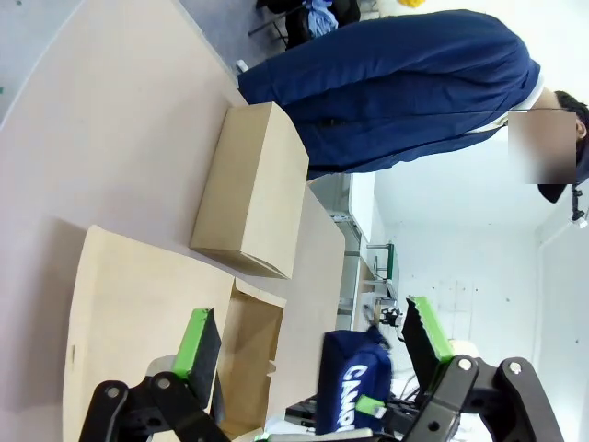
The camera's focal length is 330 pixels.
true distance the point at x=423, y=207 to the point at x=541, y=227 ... 133.2 centimetres.
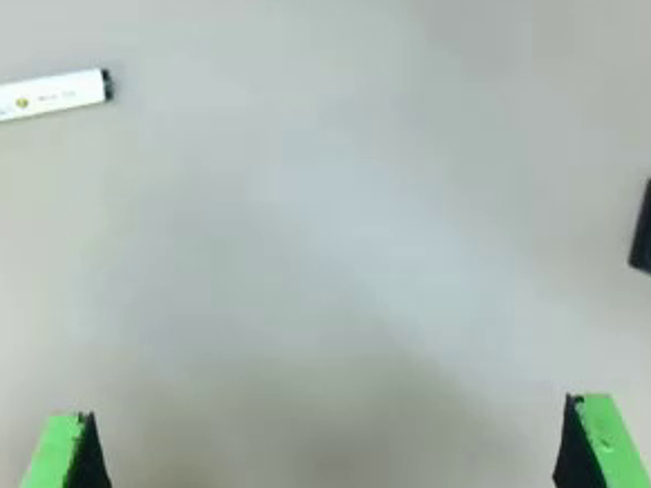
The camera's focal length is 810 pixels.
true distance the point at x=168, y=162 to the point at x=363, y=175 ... 6.0 centimetres.
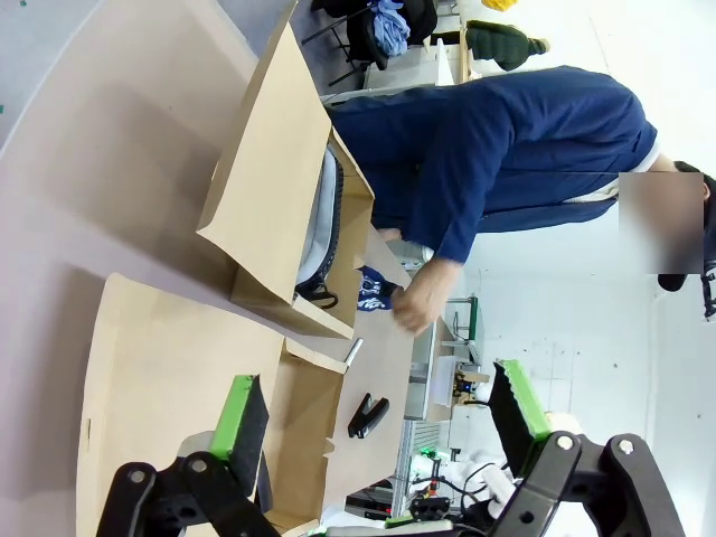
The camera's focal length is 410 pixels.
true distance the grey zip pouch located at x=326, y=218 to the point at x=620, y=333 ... 322.0 centimetres.
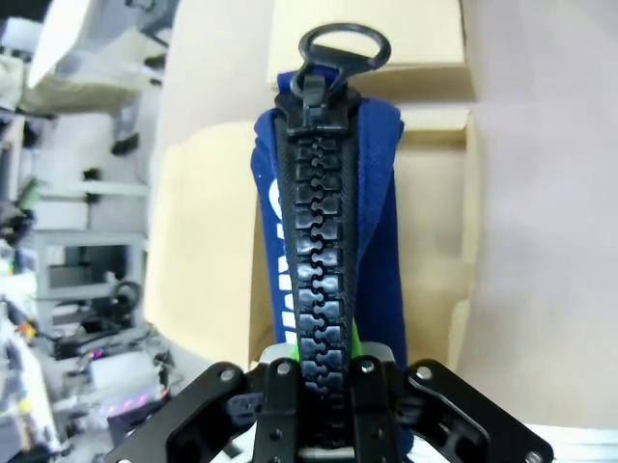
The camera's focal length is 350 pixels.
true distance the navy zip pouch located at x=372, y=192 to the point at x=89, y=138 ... 287.6 centimetres.
